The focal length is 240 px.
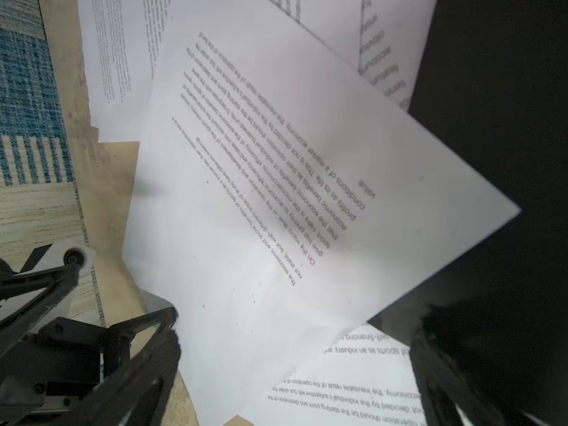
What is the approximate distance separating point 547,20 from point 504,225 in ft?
0.180

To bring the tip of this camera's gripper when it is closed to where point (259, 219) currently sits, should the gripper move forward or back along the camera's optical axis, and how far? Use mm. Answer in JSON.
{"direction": "forward", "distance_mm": 49}

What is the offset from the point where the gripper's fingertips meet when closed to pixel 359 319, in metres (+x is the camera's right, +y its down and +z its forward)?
(0.033, -0.001, 0.020)

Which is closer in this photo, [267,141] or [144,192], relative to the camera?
[267,141]

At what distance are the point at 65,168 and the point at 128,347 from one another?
0.341 meters

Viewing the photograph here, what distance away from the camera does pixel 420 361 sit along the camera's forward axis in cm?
8.8

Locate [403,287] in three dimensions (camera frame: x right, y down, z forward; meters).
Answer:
(0.050, 0.029, 0.099)

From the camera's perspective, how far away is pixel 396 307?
10.2 cm

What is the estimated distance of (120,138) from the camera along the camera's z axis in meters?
0.250

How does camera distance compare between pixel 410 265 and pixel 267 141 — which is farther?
pixel 267 141

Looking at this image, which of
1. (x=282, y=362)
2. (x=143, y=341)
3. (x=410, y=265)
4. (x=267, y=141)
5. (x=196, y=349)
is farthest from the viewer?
(x=143, y=341)

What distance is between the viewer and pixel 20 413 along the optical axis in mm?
166

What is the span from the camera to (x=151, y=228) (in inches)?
9.37

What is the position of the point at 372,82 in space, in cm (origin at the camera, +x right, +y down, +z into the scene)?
(3.5, -4.8, 9.2)

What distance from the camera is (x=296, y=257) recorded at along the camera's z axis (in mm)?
132

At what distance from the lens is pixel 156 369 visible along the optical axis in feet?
0.272

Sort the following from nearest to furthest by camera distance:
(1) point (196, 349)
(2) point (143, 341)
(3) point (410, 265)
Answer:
(3) point (410, 265), (1) point (196, 349), (2) point (143, 341)

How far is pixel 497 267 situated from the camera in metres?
0.078

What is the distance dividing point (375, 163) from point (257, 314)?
0.382 ft

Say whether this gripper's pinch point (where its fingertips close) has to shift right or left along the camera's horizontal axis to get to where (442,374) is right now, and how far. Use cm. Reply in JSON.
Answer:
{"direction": "right", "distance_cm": 4.7}

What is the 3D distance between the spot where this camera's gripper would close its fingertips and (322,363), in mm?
52

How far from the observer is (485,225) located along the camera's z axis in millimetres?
78

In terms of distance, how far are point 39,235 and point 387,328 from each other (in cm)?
52.8

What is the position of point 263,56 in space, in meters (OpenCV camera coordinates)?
(-0.010, -0.074, 0.121)

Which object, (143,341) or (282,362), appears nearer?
(282,362)

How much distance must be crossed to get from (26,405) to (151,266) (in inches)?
4.52

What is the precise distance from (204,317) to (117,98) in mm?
208
